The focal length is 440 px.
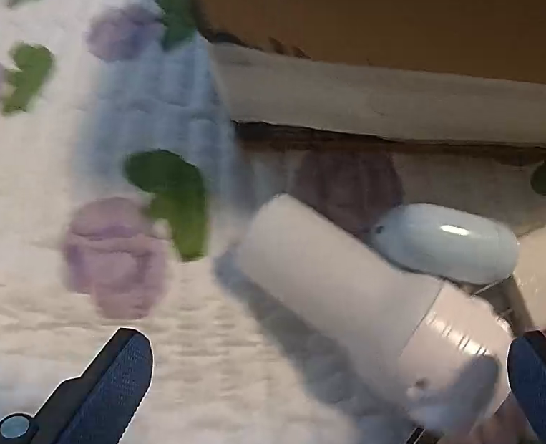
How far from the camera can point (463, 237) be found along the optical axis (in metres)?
0.131

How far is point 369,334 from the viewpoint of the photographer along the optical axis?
12.7cm

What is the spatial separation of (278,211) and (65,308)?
3.29 inches

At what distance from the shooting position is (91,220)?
0.517ft

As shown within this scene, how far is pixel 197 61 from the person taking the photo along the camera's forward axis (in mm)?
200

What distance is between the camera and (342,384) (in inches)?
5.82

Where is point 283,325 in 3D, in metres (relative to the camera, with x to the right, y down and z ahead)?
(0.003, 0.037, 0.157)

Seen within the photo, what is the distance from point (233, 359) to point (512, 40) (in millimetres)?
135

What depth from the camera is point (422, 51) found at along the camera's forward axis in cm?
10.8

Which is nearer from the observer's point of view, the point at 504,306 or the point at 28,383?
the point at 28,383

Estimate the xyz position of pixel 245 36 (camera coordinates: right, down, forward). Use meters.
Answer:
(-0.008, -0.049, 0.111)

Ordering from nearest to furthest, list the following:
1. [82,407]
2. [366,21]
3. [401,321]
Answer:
1. [82,407]
2. [366,21]
3. [401,321]

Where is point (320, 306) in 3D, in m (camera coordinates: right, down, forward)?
(0.015, 0.027, 0.136)

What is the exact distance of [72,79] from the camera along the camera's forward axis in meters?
0.185

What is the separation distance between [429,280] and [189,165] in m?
0.103

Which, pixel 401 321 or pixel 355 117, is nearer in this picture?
pixel 401 321

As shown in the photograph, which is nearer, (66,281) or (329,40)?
(329,40)

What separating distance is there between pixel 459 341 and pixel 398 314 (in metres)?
0.020

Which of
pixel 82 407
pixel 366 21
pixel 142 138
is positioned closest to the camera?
pixel 82 407

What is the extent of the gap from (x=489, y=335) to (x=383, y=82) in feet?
0.274

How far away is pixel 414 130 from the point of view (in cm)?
14.8

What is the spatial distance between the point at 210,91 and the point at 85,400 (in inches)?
5.87

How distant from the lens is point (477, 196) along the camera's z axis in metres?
0.173
